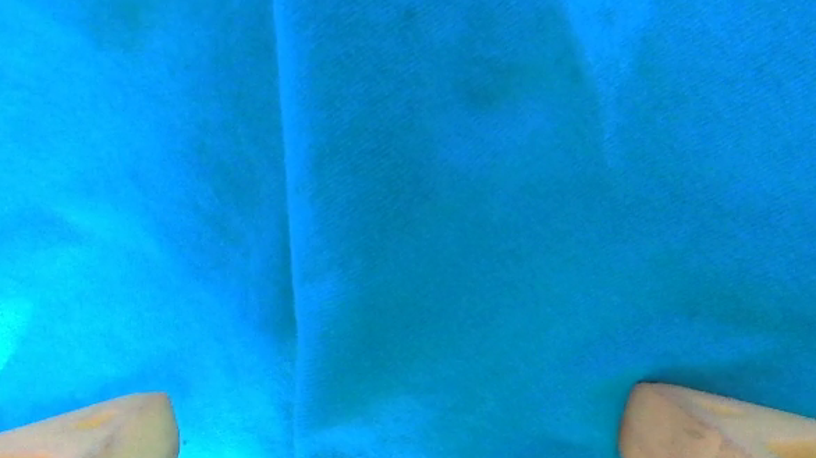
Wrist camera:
In the left-right direction, the teal cloth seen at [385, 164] is displaced from the claw by 0.003 m to the left.
The along-axis distance from the fingertips to the teal cloth works out to 0.016 m.
For the fingers to point right at the teal cloth, the wrist-cam view says move up.
